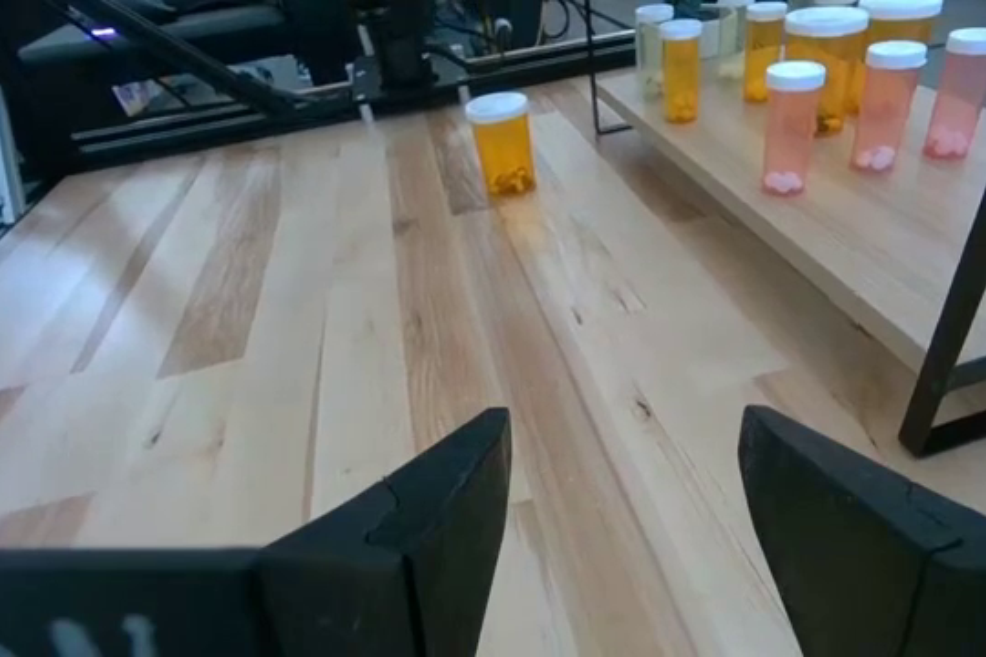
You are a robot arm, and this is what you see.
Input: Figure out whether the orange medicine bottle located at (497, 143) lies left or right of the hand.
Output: Left
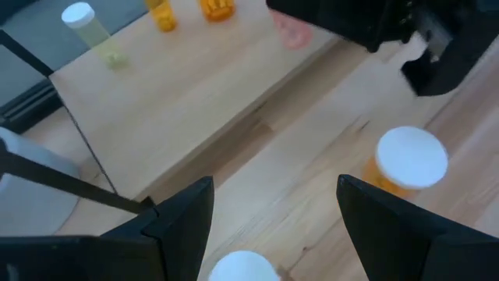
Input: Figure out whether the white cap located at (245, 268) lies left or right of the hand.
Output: Left
